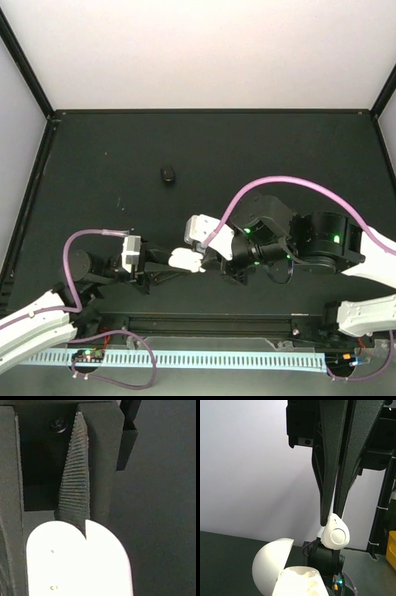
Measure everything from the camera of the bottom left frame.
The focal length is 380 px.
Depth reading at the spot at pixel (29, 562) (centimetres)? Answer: Roughly 14.4 cm.
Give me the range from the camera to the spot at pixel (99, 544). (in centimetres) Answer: The camera is 14.6 cm from the spot at pixel (99, 544).
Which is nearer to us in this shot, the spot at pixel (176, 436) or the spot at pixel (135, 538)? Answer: The spot at pixel (135, 538).
